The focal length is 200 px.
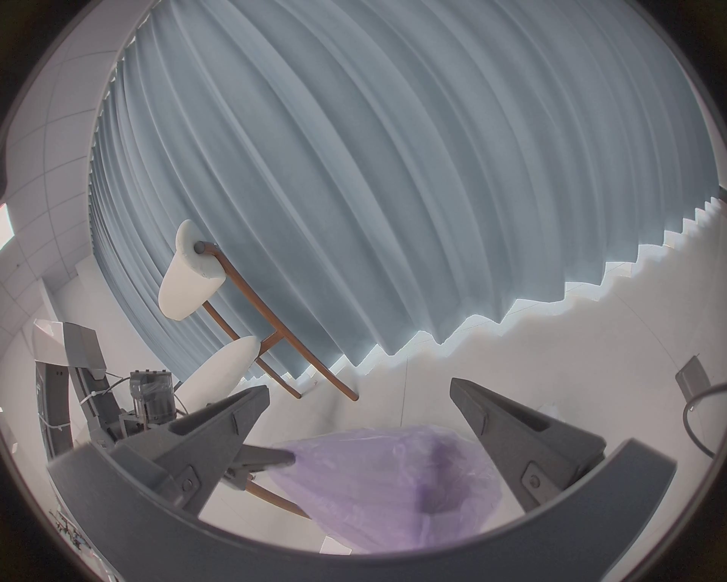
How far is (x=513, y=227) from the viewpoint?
1.485 ft

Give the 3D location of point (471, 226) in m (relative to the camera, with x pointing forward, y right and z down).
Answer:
(0.457, 0.283, -0.169)

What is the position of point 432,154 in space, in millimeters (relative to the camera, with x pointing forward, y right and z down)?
(398, 167, -329)

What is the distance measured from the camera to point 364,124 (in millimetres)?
401

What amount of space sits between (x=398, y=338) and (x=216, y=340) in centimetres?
112.3

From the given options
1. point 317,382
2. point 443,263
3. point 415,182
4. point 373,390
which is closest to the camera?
point 415,182

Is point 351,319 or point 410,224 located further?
point 351,319

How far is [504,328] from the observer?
0.578 meters

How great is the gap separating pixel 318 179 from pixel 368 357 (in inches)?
28.13

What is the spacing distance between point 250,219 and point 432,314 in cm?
68.8

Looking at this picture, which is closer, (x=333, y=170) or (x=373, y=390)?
(x=333, y=170)

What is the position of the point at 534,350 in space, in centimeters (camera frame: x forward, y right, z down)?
(44.6, 50.2, 17.2)

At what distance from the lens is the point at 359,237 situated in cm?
60.1

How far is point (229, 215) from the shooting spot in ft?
2.109

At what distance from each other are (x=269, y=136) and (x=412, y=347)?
0.882 m

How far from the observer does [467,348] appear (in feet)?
2.007

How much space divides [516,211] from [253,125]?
0.775m

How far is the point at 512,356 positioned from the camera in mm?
482

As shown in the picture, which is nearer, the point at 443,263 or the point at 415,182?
the point at 415,182

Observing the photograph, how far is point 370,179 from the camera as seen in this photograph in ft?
1.454

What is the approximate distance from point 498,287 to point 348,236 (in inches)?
19.39

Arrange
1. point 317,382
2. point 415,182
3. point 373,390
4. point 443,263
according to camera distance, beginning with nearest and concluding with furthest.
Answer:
point 415,182
point 443,263
point 373,390
point 317,382

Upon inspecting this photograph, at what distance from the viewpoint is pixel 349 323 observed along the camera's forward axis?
0.768m
